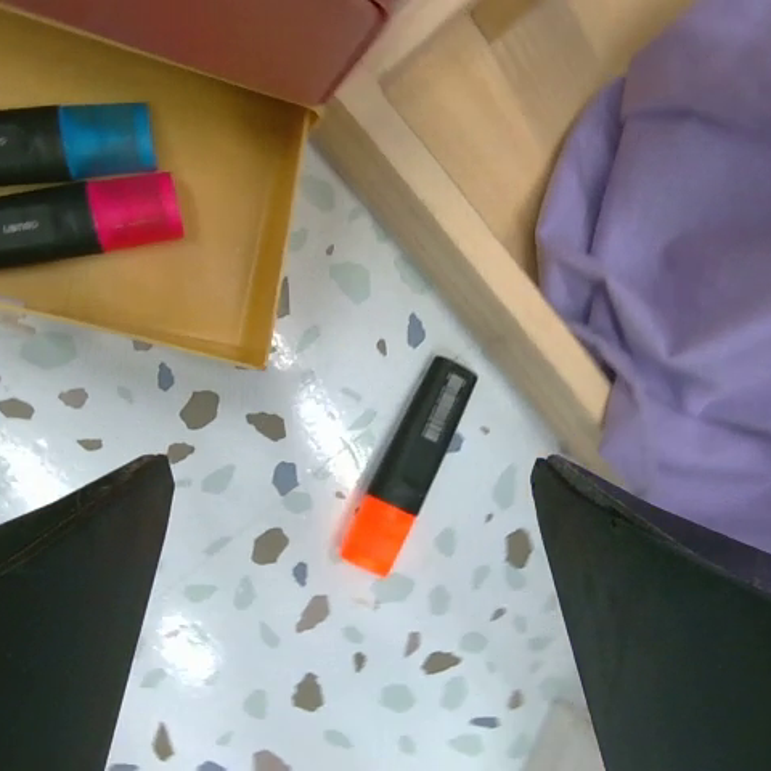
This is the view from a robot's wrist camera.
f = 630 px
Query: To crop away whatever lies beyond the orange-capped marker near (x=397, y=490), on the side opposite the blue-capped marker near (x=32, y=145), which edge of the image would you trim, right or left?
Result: right
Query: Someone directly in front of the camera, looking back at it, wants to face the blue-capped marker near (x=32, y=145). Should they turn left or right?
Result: right
